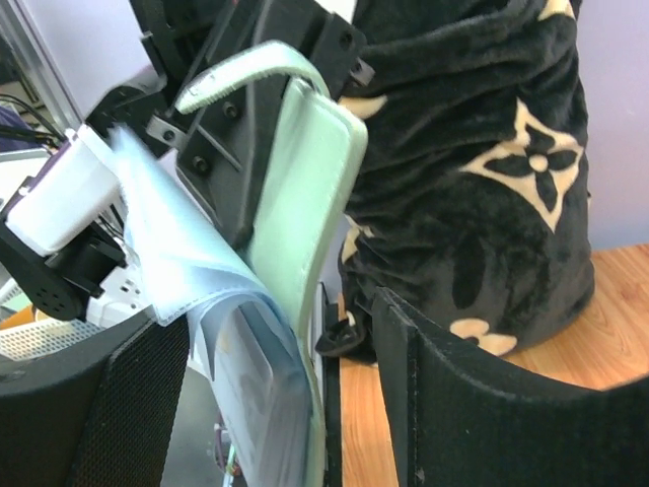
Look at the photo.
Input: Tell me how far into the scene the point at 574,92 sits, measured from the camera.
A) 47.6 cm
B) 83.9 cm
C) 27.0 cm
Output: A
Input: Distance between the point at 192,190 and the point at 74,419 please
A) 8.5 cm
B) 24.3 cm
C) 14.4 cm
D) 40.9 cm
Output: C
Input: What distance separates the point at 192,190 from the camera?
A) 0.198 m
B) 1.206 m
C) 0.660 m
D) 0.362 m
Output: A
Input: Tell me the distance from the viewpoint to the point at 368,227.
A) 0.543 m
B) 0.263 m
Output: A
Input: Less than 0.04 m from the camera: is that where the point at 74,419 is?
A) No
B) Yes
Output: A
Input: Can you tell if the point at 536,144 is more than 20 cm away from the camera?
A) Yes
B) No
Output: A
